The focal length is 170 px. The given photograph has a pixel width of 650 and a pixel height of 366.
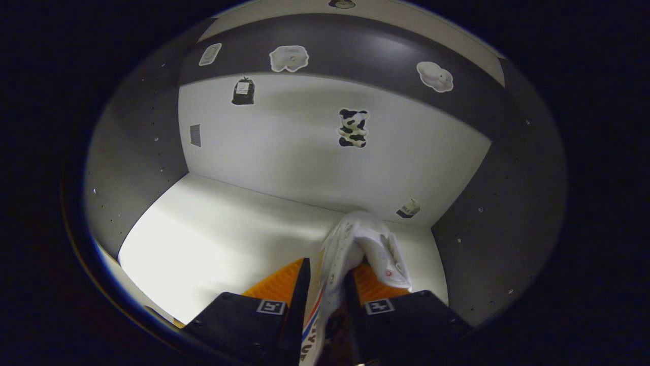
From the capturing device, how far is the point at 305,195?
0.236 m

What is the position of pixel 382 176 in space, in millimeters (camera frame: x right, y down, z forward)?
(72, -15, 196)

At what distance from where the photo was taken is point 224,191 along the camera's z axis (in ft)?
0.774

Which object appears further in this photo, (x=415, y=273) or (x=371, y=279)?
(x=415, y=273)

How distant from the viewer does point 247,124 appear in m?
0.173

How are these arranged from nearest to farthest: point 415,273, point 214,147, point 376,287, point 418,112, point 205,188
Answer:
point 376,287 < point 418,112 < point 415,273 < point 214,147 < point 205,188

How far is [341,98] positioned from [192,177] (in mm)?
310

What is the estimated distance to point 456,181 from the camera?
0.588 ft

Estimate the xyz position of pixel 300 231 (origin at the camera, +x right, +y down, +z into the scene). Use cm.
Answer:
(-3.3, 6.7, 20.7)

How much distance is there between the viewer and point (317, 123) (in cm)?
16.5

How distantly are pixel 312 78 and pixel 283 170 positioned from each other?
0.450 ft

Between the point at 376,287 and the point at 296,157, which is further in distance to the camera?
the point at 296,157

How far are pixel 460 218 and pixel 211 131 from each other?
1.309ft

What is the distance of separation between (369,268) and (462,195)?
7.93 inches

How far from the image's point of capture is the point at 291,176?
8.53 inches

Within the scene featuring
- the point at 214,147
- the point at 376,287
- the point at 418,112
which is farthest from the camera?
the point at 214,147

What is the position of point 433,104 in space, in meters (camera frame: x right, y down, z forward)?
(0.117, -0.102, 0.124)

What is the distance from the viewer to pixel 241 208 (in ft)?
0.711

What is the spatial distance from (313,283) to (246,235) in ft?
0.346

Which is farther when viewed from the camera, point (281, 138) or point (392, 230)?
point (392, 230)

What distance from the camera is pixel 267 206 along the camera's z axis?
232mm

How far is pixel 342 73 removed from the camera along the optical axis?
0.124 metres

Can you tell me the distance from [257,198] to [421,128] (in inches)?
9.89
